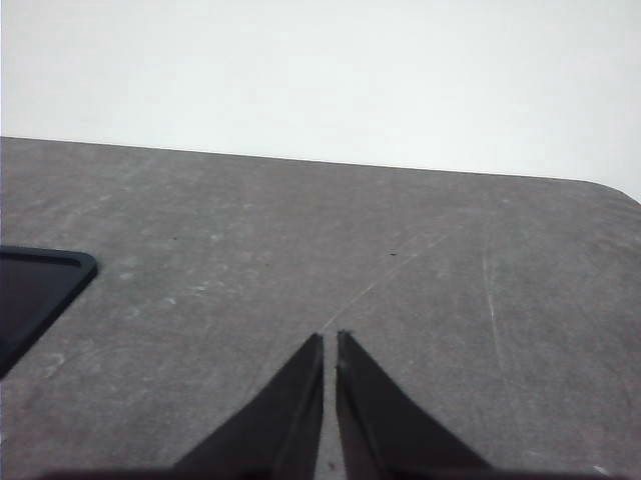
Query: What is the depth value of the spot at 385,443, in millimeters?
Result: Looks like 73 mm.
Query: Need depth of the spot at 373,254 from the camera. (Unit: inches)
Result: About 18.5 in from the camera.
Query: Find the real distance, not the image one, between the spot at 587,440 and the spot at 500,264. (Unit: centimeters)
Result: Best guess: 21.6 cm.
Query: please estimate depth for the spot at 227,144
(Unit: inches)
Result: It's about 28.2 in away.
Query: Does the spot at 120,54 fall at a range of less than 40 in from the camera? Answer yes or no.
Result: Yes.
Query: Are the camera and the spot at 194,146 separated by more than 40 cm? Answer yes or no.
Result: Yes.
